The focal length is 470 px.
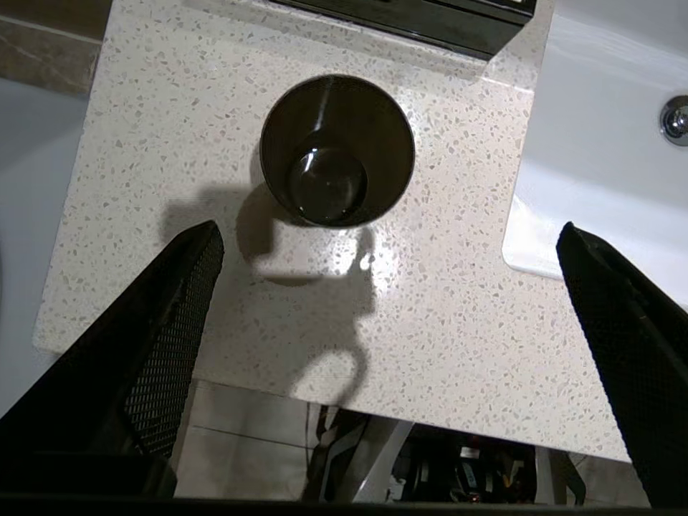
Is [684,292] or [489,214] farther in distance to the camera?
[684,292]

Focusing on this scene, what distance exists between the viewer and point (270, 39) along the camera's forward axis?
1.126ft

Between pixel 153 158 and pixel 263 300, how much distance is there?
0.128 meters

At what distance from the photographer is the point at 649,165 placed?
53.2 centimetres

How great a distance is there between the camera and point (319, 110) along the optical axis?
278 mm

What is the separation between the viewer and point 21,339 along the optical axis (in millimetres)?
556

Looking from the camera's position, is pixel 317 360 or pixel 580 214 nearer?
pixel 317 360

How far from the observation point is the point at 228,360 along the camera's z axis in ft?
1.112

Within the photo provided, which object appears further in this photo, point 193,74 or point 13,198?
point 13,198

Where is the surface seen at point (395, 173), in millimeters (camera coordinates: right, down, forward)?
(30, -49, 270)

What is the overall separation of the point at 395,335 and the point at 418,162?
5.18 inches

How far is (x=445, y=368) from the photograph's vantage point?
1.159 feet

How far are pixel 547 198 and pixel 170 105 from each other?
0.386 metres

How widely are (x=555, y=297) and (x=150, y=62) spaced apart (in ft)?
1.147

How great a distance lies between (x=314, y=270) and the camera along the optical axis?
1.133 ft

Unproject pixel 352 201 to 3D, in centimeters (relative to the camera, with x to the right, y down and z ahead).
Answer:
(0.6, -4.1, 33.6)

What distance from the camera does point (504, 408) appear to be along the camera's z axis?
1.170 ft

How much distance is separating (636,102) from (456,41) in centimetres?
31.1

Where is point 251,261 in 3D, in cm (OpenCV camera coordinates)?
(-6.7, 0.3, 34.1)

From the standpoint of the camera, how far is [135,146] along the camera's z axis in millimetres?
334

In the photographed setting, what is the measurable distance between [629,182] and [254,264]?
0.445m
